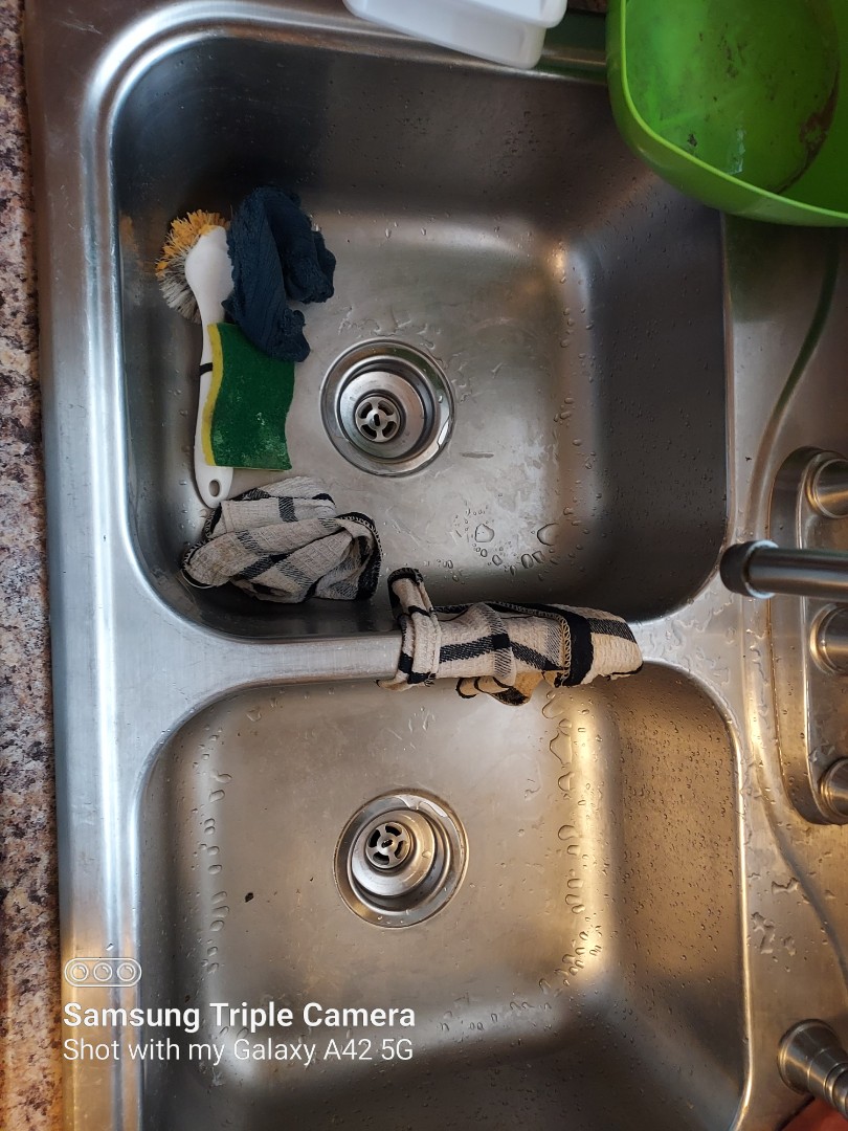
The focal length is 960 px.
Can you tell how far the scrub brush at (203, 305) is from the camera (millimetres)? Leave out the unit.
729
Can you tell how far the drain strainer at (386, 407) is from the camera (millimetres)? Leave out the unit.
811
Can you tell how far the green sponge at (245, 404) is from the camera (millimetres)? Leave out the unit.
729
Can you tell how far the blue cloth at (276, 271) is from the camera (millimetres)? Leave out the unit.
718
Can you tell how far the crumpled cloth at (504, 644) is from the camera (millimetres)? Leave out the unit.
669
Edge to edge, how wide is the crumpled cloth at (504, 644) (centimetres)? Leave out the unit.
6.7
